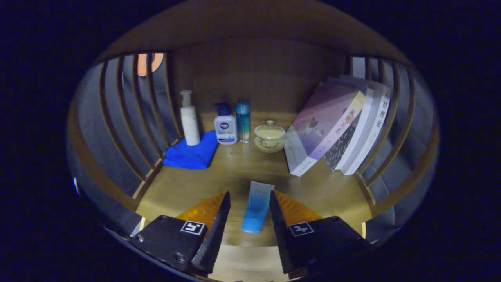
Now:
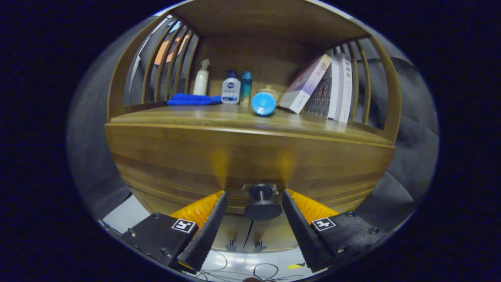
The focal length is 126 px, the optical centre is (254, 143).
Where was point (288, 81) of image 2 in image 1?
[296, 106]
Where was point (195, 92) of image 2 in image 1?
[187, 137]
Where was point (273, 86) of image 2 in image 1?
[277, 116]
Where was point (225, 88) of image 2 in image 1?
[218, 129]
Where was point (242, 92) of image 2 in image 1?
[240, 128]
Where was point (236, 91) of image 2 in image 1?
[232, 131]
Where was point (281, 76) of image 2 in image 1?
[287, 98]
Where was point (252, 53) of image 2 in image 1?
[244, 67]
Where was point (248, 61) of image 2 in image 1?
[241, 82]
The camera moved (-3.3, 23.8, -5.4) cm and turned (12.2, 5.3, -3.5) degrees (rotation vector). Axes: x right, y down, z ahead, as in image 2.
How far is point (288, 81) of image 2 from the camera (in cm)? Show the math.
Match in image 1: (296, 106)
Lens distortion: too large to triangulate
Depth by eye ≈ 42.6 cm
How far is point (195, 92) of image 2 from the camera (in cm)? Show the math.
Match in image 1: (187, 137)
Lens distortion: too large to triangulate
Depth by eye ≈ 37.8 cm
